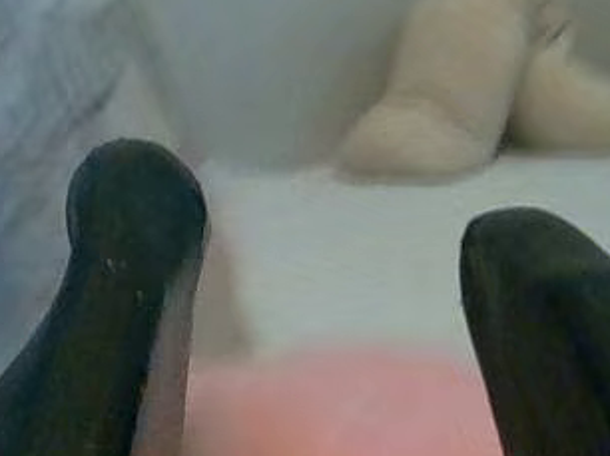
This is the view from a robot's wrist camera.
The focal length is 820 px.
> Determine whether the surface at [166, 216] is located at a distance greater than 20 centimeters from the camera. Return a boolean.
False
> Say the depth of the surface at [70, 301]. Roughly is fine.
7 centimeters.
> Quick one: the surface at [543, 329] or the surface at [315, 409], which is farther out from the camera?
The surface at [315, 409].
